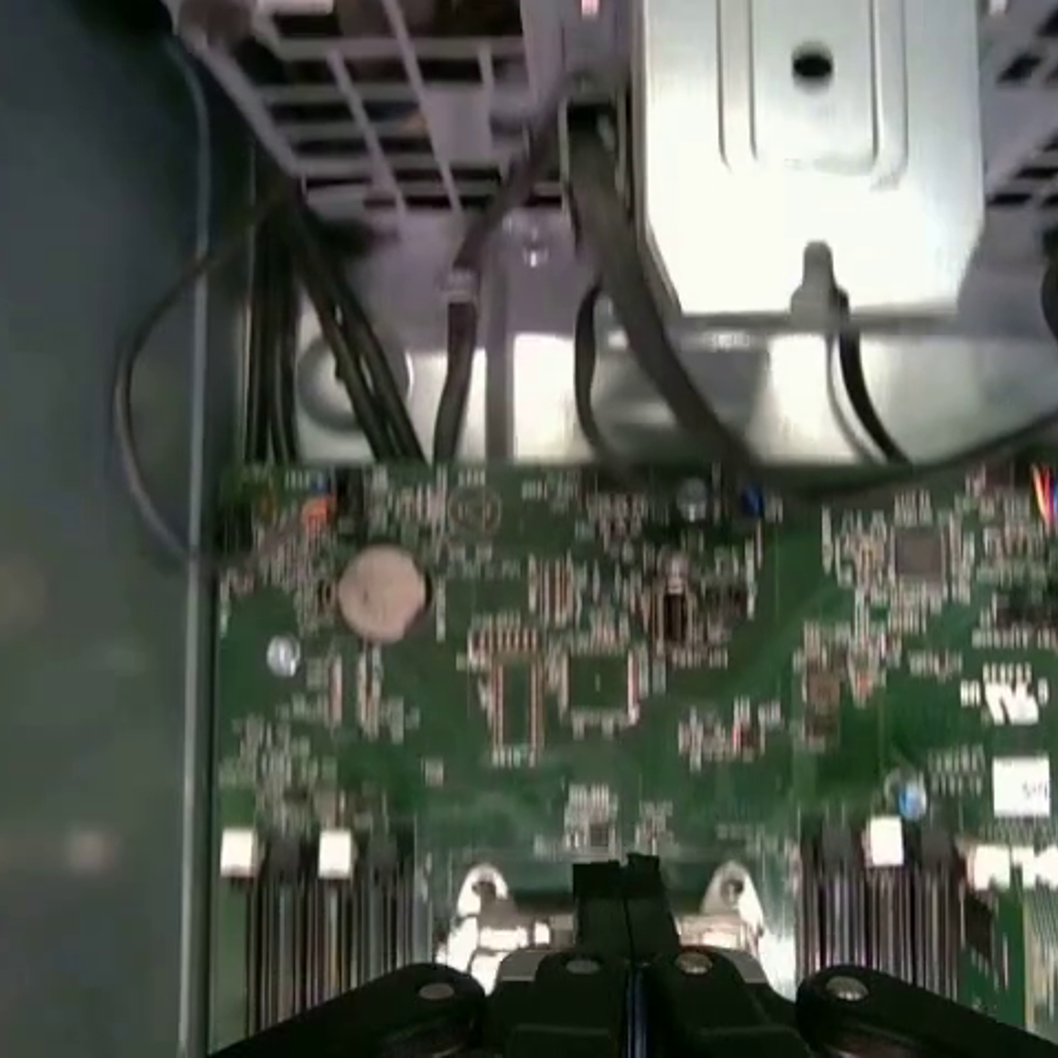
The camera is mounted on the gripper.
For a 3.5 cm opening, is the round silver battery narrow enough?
yes

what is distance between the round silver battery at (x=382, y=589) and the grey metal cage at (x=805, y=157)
12 cm

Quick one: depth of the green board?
Depth: 20 cm.

